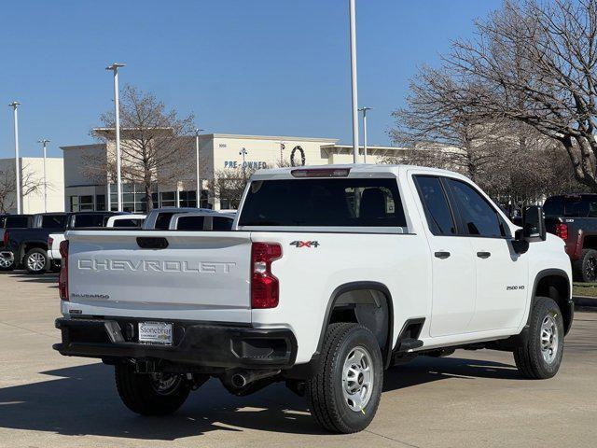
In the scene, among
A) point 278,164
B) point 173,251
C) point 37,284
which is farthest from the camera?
point 278,164

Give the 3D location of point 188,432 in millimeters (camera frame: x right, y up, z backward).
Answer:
(-866, -1647, -7504)

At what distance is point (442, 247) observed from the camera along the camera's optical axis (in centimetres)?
815

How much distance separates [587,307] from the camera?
16.8 metres

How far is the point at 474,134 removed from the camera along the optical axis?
3725cm

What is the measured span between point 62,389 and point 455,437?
4326mm

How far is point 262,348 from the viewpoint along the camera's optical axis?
21.3 ft

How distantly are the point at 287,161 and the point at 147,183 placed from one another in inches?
1020

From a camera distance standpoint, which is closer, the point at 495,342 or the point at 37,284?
the point at 495,342

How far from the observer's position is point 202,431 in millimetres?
7520

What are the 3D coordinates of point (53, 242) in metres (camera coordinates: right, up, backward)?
(-6.82, -0.51, -26.47)

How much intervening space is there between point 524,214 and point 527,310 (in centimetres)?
98

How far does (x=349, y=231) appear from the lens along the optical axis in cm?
834

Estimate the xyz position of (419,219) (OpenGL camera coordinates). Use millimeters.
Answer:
(1029, 36, -8094)

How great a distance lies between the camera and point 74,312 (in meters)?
7.36

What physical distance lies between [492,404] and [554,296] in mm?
2345

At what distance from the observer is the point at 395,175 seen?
8234mm

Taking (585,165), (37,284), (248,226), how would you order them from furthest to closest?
(37,284) → (585,165) → (248,226)

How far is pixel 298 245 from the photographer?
21.7 ft

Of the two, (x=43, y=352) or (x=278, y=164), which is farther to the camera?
(x=278, y=164)

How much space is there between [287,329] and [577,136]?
13797 mm

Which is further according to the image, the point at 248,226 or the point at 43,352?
the point at 43,352

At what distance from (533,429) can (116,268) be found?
3.43m
